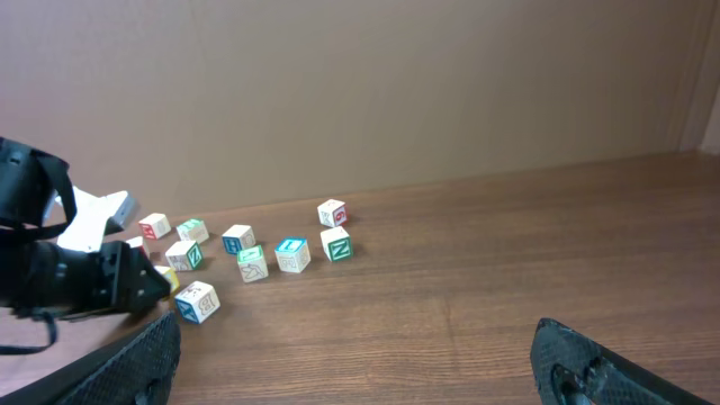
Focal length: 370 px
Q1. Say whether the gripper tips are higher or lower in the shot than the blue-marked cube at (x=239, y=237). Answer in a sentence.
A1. In the shot, the gripper tips appear lower than the blue-marked cube at (x=239, y=237).

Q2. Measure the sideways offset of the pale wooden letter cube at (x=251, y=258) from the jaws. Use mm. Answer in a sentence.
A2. The left/right displacement of the pale wooden letter cube at (x=251, y=258) relative to the tool tip is 129 mm left.

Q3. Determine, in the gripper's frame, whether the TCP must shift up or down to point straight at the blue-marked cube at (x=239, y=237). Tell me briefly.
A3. The gripper should go down.

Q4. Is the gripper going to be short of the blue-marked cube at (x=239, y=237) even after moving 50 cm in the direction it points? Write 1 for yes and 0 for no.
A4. 0

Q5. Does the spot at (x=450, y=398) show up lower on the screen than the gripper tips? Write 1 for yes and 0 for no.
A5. 1.

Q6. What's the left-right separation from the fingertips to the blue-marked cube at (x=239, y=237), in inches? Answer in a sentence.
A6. Measured left/right from the fingertips, the blue-marked cube at (x=239, y=237) sits 6.3 in left.

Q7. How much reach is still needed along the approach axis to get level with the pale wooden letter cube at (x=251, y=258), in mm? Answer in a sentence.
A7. Looking down the gripper's axis, the fingertips are behind the pale wooden letter cube at (x=251, y=258) by 299 mm.

